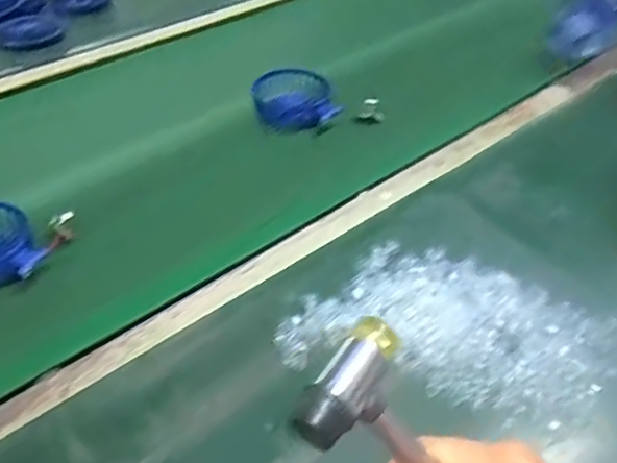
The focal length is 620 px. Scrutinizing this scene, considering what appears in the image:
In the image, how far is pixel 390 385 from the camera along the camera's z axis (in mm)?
436

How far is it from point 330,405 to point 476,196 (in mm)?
394

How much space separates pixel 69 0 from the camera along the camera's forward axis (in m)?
0.891

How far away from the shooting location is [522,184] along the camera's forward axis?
616 millimetres

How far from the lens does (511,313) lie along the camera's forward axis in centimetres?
48.0

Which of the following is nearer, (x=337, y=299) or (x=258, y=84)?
(x=337, y=299)

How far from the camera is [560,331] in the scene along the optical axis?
47.3cm

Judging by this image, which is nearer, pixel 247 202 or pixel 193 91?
pixel 247 202

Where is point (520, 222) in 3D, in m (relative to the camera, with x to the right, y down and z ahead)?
(0.199, -0.008, 0.578)

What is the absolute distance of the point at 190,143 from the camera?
84.3 cm

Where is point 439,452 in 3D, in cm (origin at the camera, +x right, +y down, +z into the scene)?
(5.9, 9.9, 27.6)

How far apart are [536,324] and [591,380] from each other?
5.6 cm

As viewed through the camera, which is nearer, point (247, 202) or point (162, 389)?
point (162, 389)

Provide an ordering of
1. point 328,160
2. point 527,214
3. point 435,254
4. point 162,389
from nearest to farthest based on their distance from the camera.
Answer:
point 162,389 < point 435,254 < point 527,214 < point 328,160

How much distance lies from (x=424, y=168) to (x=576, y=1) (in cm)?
35.2

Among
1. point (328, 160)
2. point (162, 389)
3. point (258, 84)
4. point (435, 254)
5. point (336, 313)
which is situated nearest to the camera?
point (162, 389)

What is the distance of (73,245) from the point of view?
77.2 cm

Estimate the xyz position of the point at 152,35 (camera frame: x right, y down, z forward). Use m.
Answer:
(-0.227, -0.285, 0.908)

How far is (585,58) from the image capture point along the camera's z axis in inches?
30.30

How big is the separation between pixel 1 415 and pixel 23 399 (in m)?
0.016

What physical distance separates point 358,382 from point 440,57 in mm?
717

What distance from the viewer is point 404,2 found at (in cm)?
110.5

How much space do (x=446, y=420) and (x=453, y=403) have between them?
0.014 meters
